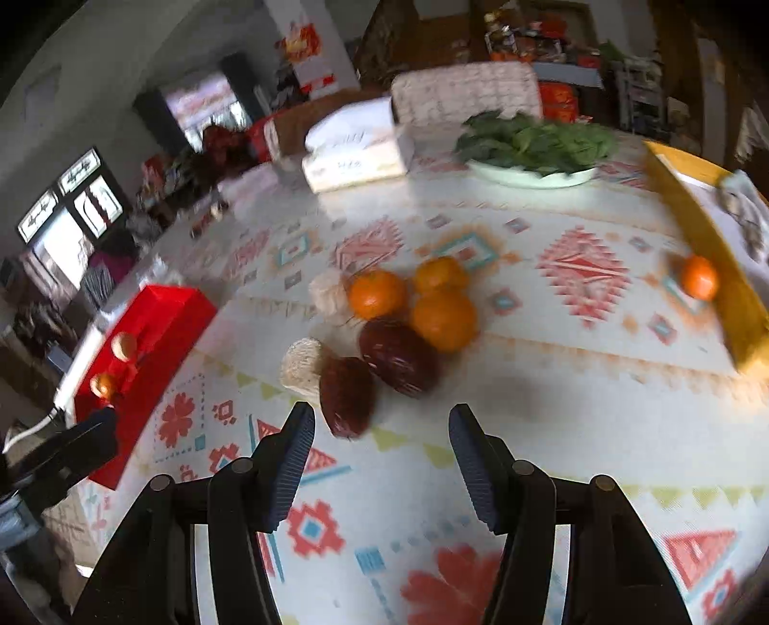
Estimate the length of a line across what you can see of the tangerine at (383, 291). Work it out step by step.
Real size ≈ 3.6 cm
Edge pixels: (349, 299), (406, 286)
Size in pixels = √((406 − 349)² + (299 − 286)²) = 58 px
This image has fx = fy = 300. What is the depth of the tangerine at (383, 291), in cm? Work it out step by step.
Depth = focal length × real size / size in pixels = 300 × 3.6 / 58 = 18.6 cm
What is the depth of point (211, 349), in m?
0.241
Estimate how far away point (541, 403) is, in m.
0.128
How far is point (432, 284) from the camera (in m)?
0.166
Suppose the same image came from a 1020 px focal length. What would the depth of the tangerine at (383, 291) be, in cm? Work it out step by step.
Depth = focal length × real size / size in pixels = 1020 × 3.6 / 58 = 63.3 cm
